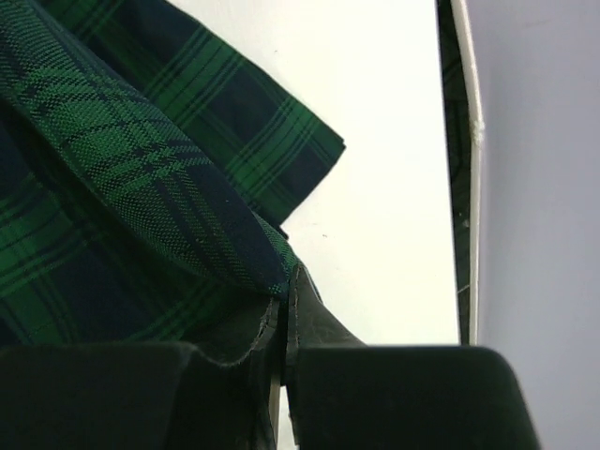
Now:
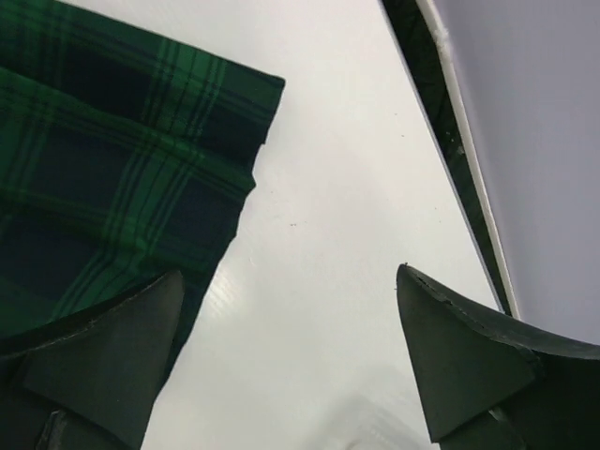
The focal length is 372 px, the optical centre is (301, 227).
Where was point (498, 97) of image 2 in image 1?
[510, 188]
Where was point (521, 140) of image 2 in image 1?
[520, 228]
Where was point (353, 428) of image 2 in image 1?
hidden
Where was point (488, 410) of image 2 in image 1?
on the gripper
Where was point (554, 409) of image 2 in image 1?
on the gripper
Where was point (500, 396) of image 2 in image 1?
on the gripper
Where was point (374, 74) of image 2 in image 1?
[421, 139]
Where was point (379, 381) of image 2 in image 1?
hidden
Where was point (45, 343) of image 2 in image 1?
on the gripper
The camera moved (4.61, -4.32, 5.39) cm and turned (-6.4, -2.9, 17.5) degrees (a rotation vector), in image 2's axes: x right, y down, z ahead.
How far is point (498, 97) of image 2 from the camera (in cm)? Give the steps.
Same point in image 1: (510, 188)
Lens distortion: small
Without the rotation = (510, 188) rotated by (6.4, 2.9, -17.5) degrees = (512, 76)
Parallax in y = 76 - 97 = -21 px
Pixels from centre = 76 - 227 = -151 px
Depth = (focal length * move down - pixels from centre * move ahead) / parallax = (372 * (-4.32) - (-151) * 5.39) / (-21) = (-1607.04 - (-813.89)) / (-21) = -793.15 / (-21) = 37.8 cm
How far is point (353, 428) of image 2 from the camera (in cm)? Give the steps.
Same point in image 1: hidden, so can't triangulate
Estimated depth: about 41.4 cm
